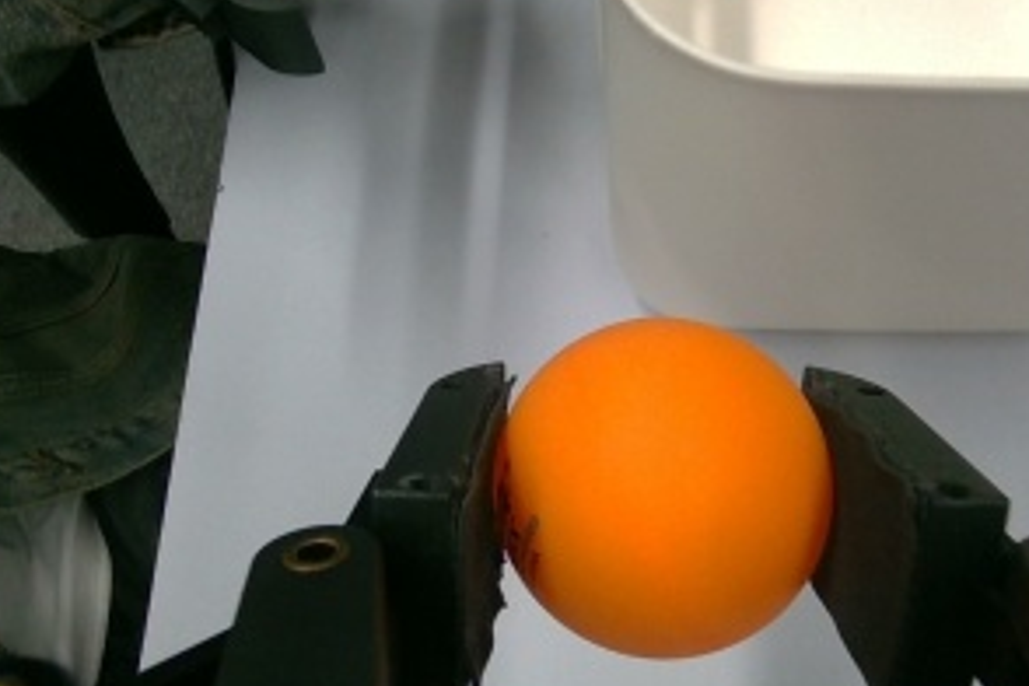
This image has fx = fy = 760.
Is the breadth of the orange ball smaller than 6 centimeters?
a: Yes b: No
a
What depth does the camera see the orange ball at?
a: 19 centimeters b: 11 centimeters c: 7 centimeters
c
